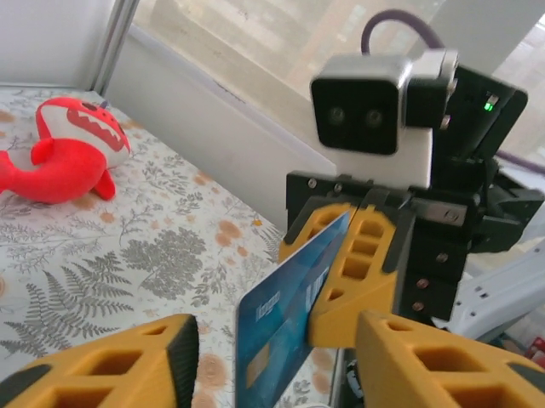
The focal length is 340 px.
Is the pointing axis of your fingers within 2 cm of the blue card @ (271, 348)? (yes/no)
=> Yes
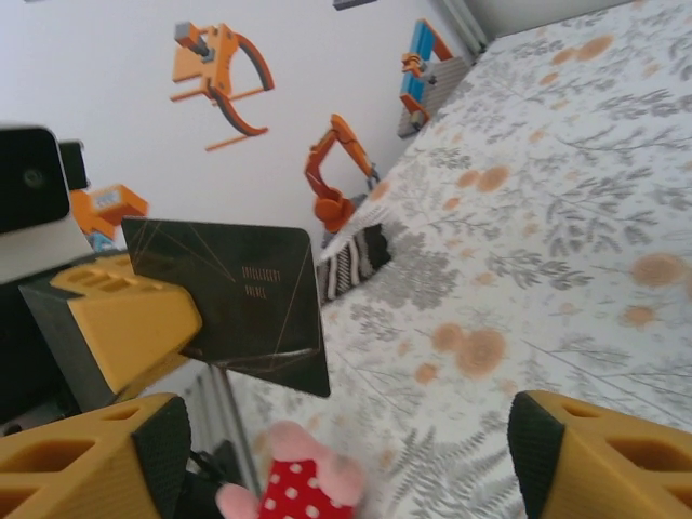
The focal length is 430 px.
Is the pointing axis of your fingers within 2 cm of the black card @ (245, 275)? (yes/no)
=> No
